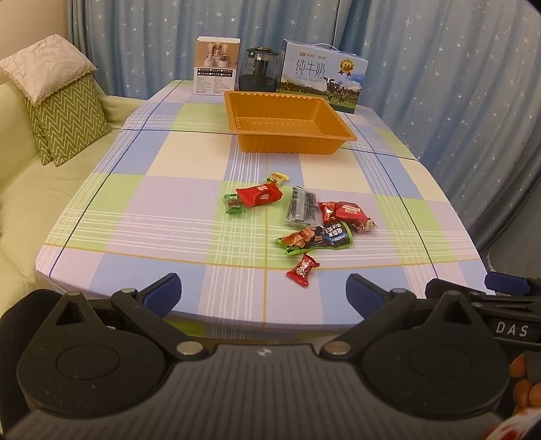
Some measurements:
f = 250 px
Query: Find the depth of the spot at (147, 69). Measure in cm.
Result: ~108.6 centimetres
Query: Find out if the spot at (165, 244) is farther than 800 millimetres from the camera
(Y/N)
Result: N
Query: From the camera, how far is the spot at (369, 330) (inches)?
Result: ~2.6 inches
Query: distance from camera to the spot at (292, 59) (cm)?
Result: ~66.4 centimetres
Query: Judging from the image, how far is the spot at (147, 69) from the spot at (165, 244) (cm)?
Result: ~121.7 centimetres
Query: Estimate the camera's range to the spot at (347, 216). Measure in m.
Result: ~0.373 metres
